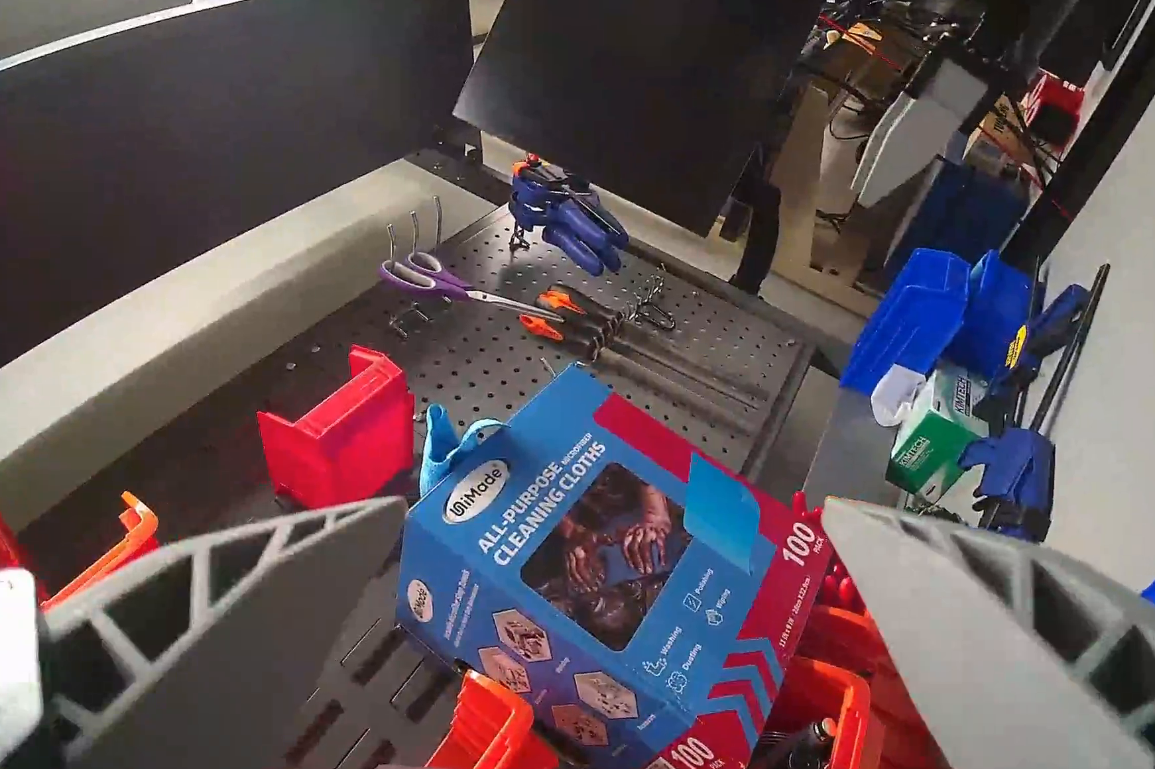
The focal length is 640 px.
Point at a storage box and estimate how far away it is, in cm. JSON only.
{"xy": [591, 562], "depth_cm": 38.2}
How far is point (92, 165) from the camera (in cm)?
56.2
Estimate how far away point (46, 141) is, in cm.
50.6
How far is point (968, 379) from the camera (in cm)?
74.1
